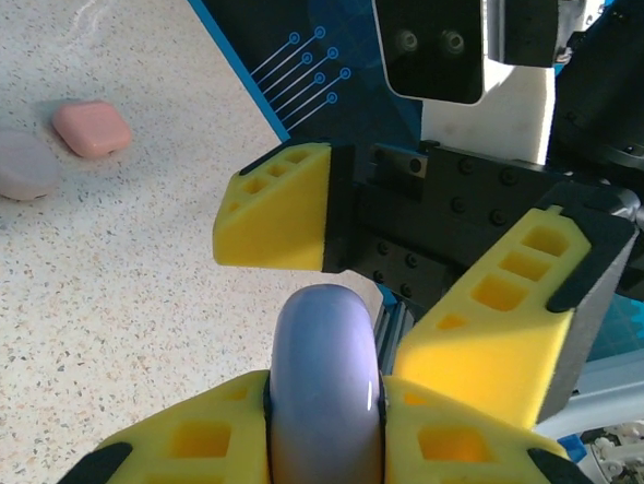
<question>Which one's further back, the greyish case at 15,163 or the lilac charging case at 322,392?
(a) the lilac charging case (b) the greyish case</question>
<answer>b</answer>
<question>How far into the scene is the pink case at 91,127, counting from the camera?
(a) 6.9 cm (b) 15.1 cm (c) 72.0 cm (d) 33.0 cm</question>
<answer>d</answer>
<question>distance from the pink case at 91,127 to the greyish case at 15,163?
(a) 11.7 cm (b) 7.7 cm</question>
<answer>b</answer>
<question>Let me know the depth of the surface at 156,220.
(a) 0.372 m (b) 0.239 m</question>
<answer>a</answer>
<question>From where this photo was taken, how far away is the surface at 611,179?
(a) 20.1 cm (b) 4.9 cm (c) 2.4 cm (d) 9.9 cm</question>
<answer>a</answer>
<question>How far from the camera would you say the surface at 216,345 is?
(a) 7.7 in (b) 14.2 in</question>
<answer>b</answer>
